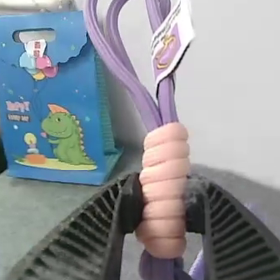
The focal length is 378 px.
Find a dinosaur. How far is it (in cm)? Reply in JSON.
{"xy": [66, 138], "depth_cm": 58.4}
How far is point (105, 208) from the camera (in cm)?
11.1
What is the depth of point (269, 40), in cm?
43.2
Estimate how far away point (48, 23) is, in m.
0.54
